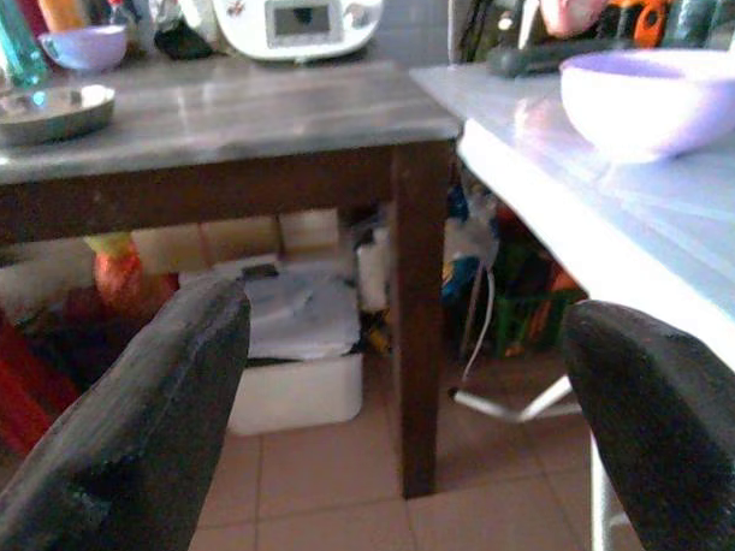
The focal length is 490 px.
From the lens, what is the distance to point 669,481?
6.8 centimetres

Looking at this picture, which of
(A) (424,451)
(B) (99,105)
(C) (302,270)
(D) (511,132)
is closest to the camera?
(D) (511,132)

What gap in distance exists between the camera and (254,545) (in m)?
0.837

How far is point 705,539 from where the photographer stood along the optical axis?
0.062 m

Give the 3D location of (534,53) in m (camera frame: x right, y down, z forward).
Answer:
(0.224, -0.297, 0.647)

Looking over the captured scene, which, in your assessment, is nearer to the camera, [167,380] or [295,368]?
[167,380]

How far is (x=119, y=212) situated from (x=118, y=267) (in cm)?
63.5

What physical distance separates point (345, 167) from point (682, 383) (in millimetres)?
464

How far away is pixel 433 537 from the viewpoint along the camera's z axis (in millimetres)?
831

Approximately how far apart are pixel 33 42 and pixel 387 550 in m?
1.013

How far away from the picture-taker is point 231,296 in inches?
3.56

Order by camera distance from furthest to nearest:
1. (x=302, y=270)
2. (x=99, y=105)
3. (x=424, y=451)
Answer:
(x=302, y=270) → (x=424, y=451) → (x=99, y=105)

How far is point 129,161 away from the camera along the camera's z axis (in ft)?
1.502

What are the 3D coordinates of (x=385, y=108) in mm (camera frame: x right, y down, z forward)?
(20, -185, 542)

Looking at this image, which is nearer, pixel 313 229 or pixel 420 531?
pixel 420 531

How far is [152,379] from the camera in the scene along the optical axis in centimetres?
6.5

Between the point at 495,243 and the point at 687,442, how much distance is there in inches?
34.65

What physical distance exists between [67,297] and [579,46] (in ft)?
3.638

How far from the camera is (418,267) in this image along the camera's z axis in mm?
601

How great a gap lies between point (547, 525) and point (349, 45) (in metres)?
0.873

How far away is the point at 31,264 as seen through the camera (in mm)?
1097

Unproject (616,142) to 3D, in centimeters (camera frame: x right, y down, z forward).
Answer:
(18.9, -10.1, 36.5)

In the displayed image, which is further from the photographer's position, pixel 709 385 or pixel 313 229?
pixel 313 229
